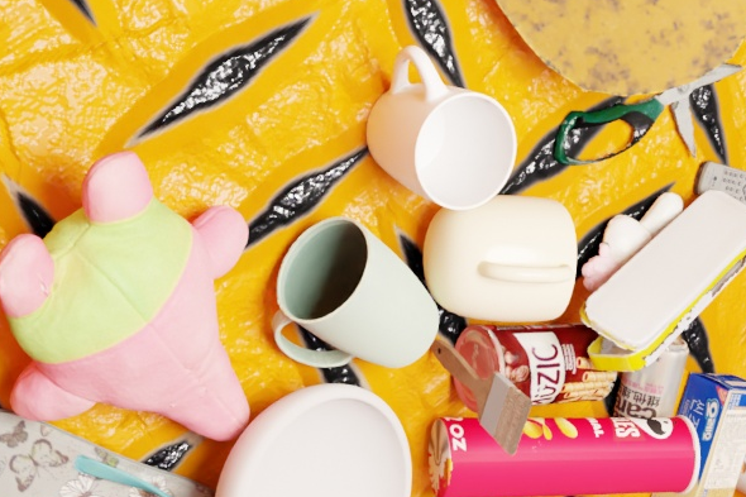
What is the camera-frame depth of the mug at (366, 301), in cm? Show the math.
Opposite edges: (272, 320), (439, 319)
Physical size across the line of sight ≈ 12.2 cm
Size in pixels = √((439 − 272)² + (320 − 319)²) = 167 px
Focal length ≈ 1160 px
Distance from the camera = focal length × physical size / size in pixels = 1160 × 12.2 / 167 = 84.7 cm
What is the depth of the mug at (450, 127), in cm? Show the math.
Opposite edges: (380, 96), (506, 182)
Physical size across the line of sight ≈ 10.8 cm
Size in pixels = √((506 − 380)² + (182 − 96)²) = 153 px
Distance from the camera = focal length × physical size / size in pixels = 1160 × 10.8 / 153 = 81.9 cm
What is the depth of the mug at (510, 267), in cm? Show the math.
Opposite edges: (423, 258), (578, 258)
Physical size across the line of sight ≈ 11.7 cm
Size in pixels = 578 − 423 = 155 px
Distance from the camera = focal length × physical size / size in pixels = 1160 × 11.7 / 155 = 87.6 cm
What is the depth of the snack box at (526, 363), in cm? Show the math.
Opposite edges: (478, 375), (615, 373)
Physical size across the line of sight ≈ 11.4 cm
Size in pixels = √((615 − 478)² + (375 − 373)²) = 137 px
Distance from the camera = focal length × physical size / size in pixels = 1160 × 11.4 / 137 = 96.5 cm
